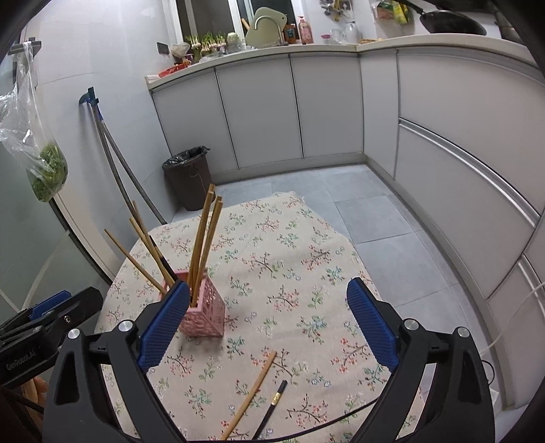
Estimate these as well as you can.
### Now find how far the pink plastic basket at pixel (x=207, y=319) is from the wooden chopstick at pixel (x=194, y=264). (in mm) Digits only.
83

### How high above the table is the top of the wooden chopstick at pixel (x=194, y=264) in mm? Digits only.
197

